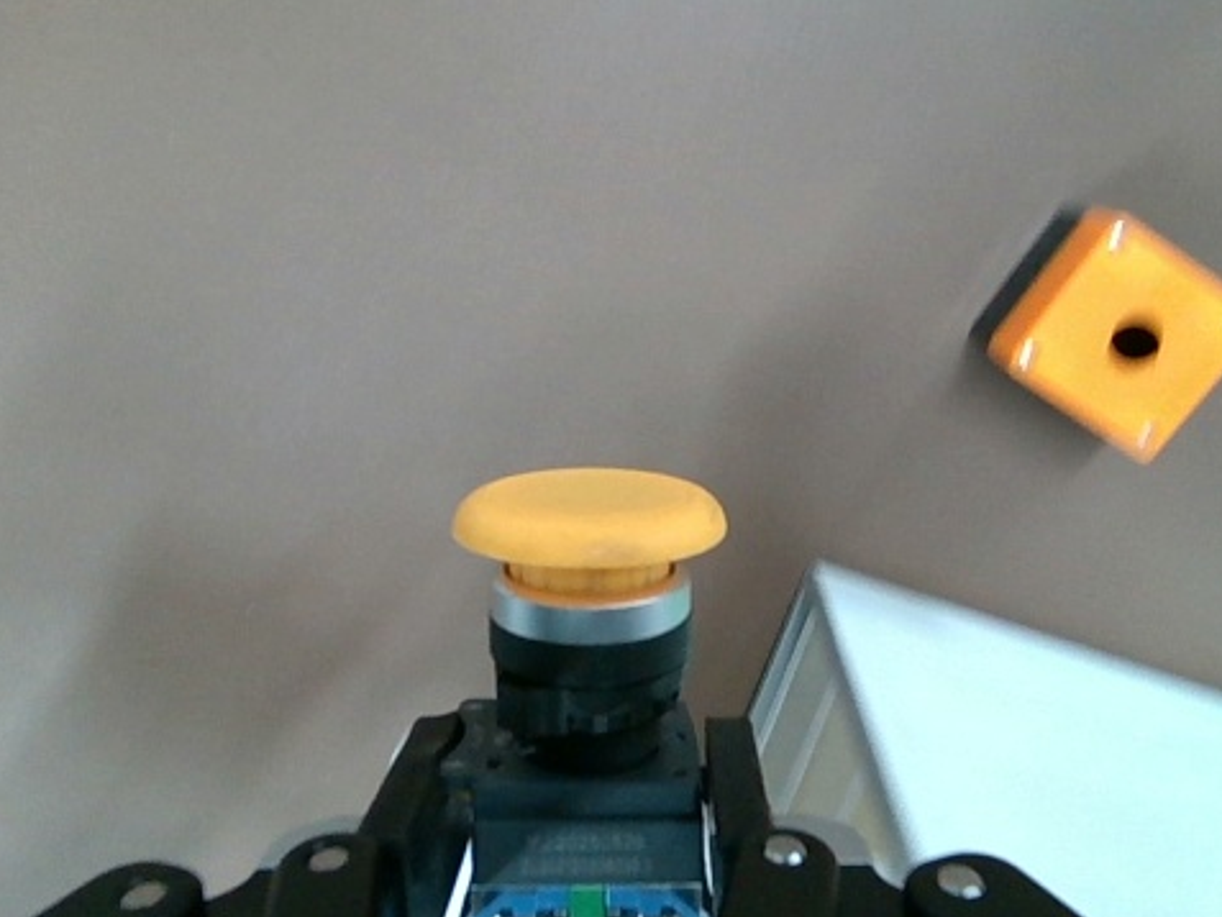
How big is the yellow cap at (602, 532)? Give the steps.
Physical size: about 4.1 cm
Opposite edges: (454, 532), (723, 532)
Size in the image = 723 - 454 = 269 px
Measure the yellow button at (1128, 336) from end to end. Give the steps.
Physical size: about 8.6 cm
Opposite edges: (1037, 272), (1207, 391)
Size in the image = sqrt((1207 - 1037)^2 + (391 - 272)^2) = 208 px
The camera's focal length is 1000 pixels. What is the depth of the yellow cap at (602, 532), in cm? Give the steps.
Depth = focal length * physical size / size in the image = 1000 * 4.1 / 269 = 15.2 cm
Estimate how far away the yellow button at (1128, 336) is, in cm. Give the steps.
Depth = focal length * physical size / size in the image = 1000 * 8.6 / 208 = 41.3 cm
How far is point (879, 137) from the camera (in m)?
0.452
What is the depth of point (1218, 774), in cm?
42.6
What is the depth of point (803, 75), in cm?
44.5
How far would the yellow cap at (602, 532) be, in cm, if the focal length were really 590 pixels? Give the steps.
Depth = focal length * physical size / size in the image = 590 * 4.1 / 269 = 9.0 cm
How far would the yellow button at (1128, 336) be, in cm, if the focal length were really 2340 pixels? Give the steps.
Depth = focal length * physical size / size in the image = 2340 * 8.6 / 208 = 96.8 cm
